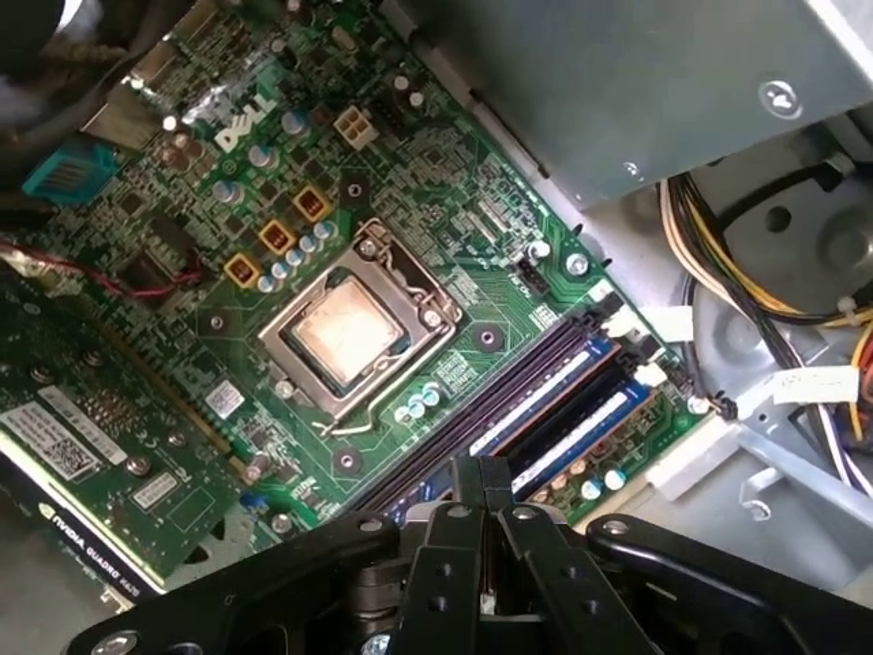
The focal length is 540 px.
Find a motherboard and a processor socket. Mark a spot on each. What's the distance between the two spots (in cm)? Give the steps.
Motherboard: at (334, 272), depth: about 20.2 cm
Processor socket: at (374, 317), depth: about 20.3 cm
Difference in the image plane: about 2.2 cm
Depth difference = 20.3 - 20.2 = 0.1 cm
Straight-line distance = sqrt(difference in the image plane^2 + depth difference^2) = sqrt(2.2^2 + 0.1^2) = 2.2 cm
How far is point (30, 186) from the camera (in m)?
0.18
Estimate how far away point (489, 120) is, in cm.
20.1
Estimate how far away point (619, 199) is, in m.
0.21
